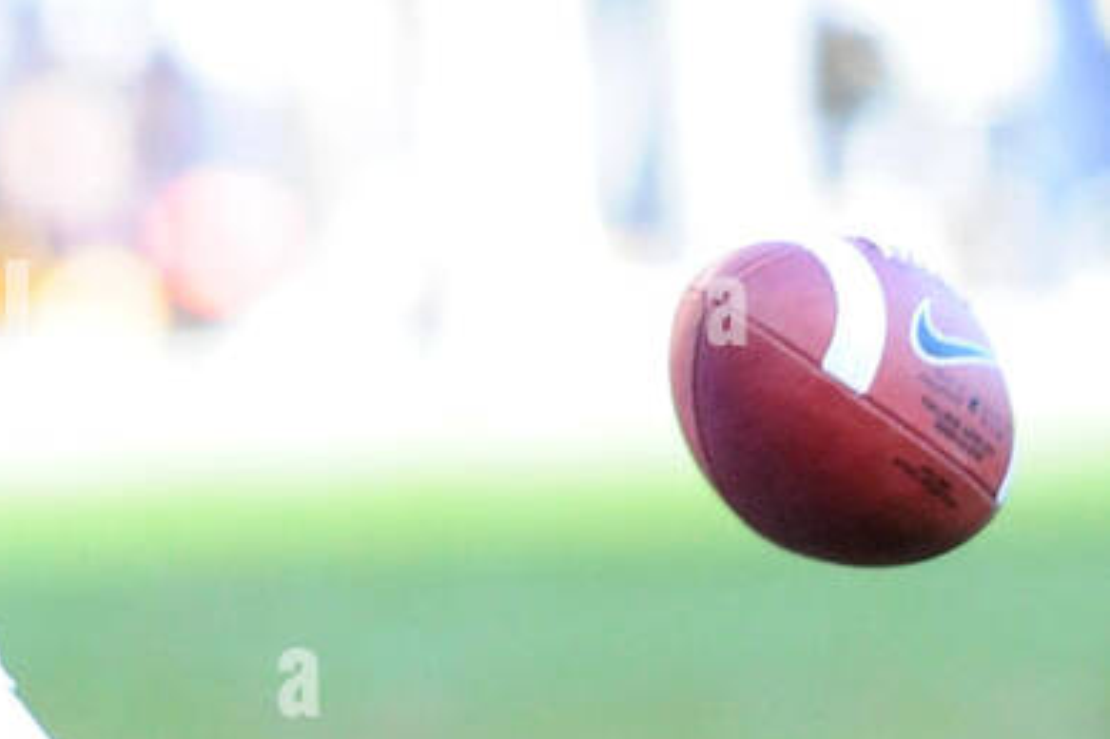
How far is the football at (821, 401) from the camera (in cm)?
705.5
